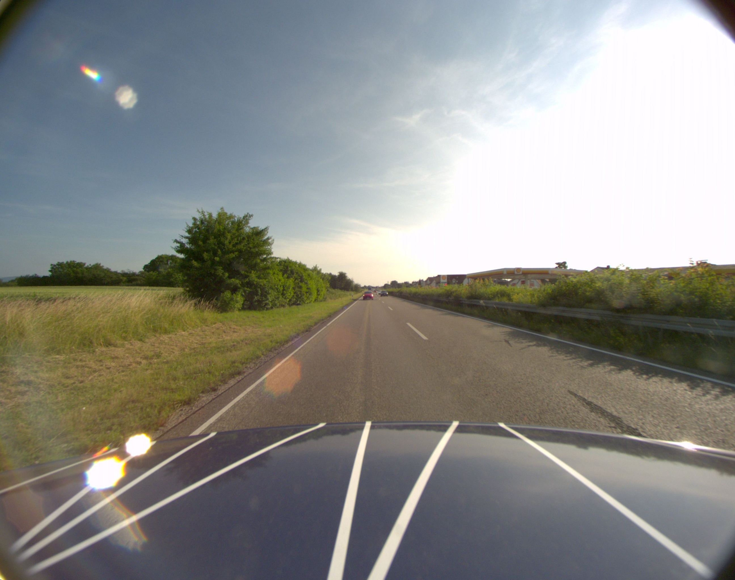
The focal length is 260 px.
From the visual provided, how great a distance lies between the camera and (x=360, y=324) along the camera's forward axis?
41.5ft

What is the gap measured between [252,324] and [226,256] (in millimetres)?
6118

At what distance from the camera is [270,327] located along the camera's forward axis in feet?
42.8

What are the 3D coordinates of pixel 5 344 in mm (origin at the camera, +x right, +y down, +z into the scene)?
(-8028, 1138, 5704)

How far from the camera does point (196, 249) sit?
16.3 meters

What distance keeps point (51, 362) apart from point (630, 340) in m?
13.4

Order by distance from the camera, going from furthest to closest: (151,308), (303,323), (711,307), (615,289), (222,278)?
(222,278) → (303,323) → (151,308) → (615,289) → (711,307)

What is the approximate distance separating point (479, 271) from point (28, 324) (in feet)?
202

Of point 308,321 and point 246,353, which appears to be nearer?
point 246,353

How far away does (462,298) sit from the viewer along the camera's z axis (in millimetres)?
18168

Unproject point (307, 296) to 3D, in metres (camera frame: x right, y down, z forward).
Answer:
(-6.50, 0.42, 27.34)

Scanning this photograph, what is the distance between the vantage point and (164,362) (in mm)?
6861

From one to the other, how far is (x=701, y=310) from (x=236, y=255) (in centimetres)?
1849

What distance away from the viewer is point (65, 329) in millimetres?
6175

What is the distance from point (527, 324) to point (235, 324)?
13.1 m

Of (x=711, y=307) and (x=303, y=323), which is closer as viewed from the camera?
(x=711, y=307)

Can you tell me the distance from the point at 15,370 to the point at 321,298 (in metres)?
31.6

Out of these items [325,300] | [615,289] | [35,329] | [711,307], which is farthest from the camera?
[325,300]

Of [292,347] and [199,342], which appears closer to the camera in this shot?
[292,347]

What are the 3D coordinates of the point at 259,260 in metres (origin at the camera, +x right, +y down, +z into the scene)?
(-7.54, -2.23, 17.72)

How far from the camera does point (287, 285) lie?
21442 mm

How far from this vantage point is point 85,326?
618 centimetres

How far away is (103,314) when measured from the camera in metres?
7.86
